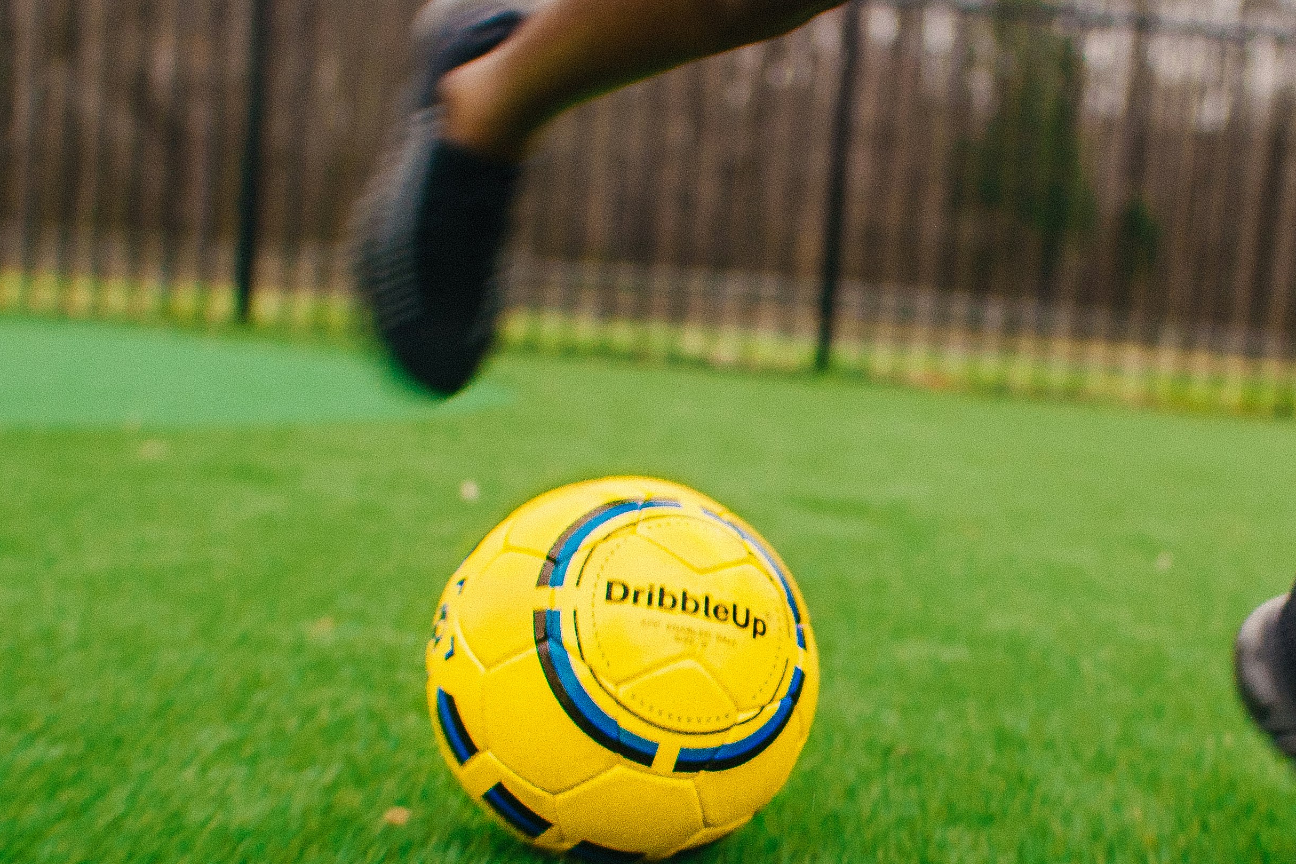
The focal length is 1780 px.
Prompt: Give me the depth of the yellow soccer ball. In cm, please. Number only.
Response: 95.9

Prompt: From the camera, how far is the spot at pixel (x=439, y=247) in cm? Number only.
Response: 127.9

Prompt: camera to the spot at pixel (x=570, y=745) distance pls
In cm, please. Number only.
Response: 95.3

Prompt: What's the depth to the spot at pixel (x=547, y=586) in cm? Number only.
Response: 98.1

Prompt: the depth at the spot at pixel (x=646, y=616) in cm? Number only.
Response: 97.1

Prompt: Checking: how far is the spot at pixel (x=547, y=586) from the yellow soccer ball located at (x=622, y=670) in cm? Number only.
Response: 6.7

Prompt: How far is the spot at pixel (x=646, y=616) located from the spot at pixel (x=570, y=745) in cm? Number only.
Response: 8.1

